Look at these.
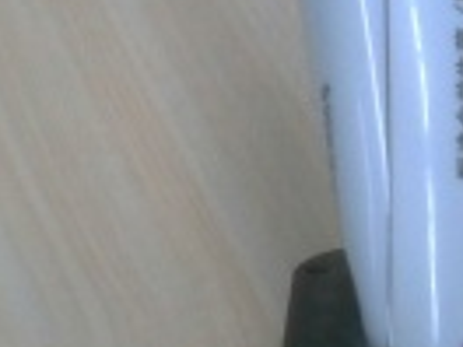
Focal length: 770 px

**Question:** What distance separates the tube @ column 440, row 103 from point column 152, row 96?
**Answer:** 11.5 centimetres

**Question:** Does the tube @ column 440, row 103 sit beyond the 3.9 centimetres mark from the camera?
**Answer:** yes

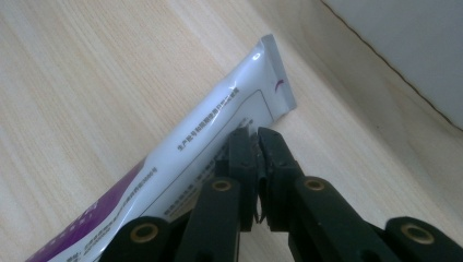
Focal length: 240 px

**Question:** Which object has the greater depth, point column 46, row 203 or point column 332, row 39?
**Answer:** point column 332, row 39

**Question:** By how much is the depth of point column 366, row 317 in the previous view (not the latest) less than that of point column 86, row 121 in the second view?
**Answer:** 4.3 centimetres

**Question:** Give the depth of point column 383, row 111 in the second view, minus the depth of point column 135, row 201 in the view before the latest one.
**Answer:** -4.6 centimetres

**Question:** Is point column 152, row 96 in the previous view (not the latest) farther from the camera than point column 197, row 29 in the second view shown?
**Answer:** yes

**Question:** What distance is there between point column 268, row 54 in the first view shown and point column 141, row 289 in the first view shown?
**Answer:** 6.0 centimetres

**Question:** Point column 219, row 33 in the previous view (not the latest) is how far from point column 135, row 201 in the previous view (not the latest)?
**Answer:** 4.4 centimetres

